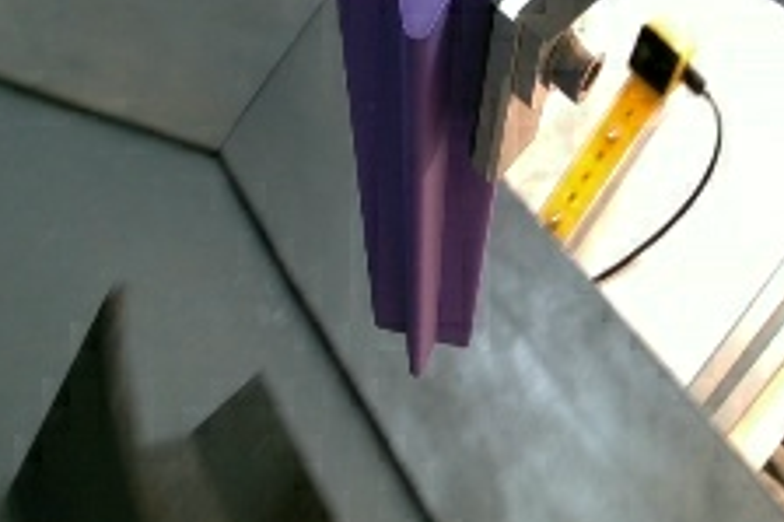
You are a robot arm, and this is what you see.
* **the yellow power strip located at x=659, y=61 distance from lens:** 0.48 m
